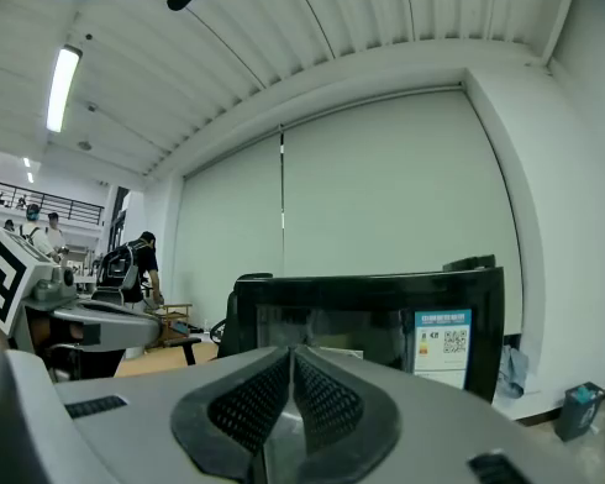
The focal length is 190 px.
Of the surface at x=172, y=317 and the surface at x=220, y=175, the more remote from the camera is the surface at x=220, y=175.
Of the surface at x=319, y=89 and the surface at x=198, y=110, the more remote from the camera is the surface at x=198, y=110.
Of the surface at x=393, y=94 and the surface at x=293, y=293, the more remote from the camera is the surface at x=393, y=94.
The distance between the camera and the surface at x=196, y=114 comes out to 6.0 ft.
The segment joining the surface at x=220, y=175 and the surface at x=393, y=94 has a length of 6.6 ft.
